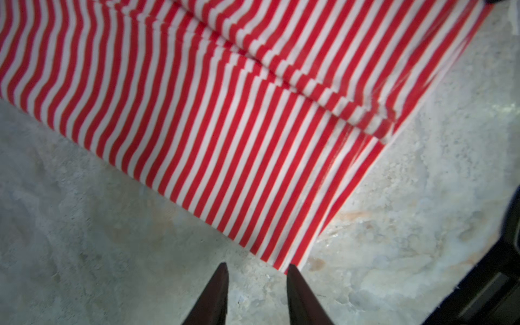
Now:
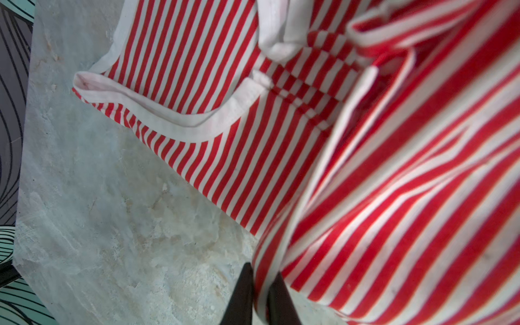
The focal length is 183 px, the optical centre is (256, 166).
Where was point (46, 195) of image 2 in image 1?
out of view
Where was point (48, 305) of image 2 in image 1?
out of view
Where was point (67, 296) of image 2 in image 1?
out of view
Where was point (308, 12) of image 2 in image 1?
out of view
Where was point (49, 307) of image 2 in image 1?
out of view
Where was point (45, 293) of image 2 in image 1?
out of view
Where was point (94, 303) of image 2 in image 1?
out of view
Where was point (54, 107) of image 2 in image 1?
out of view
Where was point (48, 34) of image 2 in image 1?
out of view
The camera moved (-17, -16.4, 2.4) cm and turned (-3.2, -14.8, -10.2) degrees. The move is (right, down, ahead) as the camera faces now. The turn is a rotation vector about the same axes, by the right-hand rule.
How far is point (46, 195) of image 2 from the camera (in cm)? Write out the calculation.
Same point in image 1: out of view, so can't triangulate
Depth ≈ 25.4 cm
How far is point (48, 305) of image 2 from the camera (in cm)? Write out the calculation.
Same point in image 1: out of view, so can't triangulate
Depth ≈ 33.7 cm
